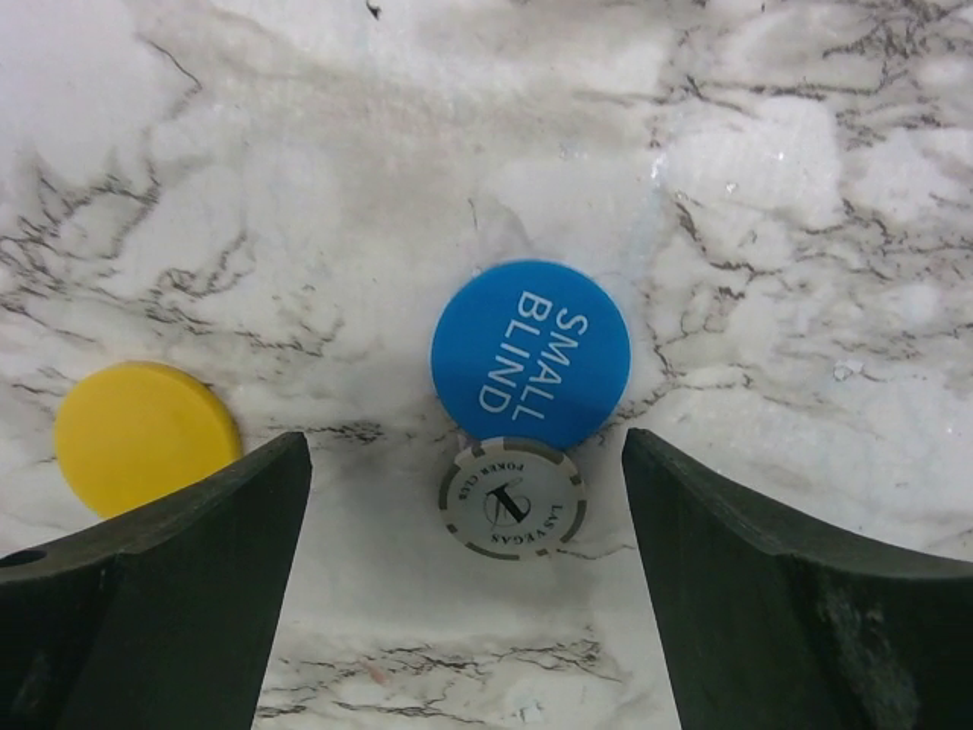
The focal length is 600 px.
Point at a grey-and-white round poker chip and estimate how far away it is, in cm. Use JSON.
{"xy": [511, 493], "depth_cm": 16.0}
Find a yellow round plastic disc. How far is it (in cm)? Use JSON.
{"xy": [143, 432], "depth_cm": 16.0}
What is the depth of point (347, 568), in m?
0.175
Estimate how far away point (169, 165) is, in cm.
14.5
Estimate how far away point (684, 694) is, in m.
0.108
